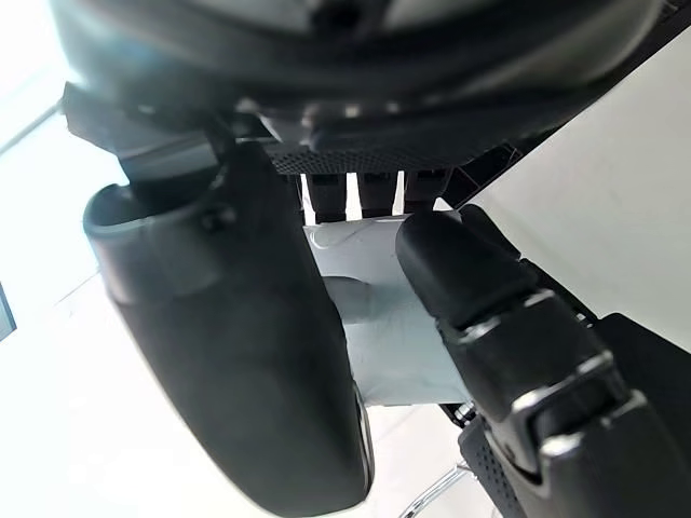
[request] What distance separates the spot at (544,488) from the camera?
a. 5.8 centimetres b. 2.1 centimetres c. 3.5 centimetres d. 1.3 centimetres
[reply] a
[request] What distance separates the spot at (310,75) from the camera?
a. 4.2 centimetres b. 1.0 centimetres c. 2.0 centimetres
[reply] a
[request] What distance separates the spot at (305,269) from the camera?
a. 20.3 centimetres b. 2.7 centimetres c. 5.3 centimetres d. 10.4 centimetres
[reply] c
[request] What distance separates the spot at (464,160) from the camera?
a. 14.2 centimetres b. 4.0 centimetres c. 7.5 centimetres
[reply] c
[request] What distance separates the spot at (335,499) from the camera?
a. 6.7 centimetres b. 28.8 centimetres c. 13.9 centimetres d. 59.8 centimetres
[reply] a
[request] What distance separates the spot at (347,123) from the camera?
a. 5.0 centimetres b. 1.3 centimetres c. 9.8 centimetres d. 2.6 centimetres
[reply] a
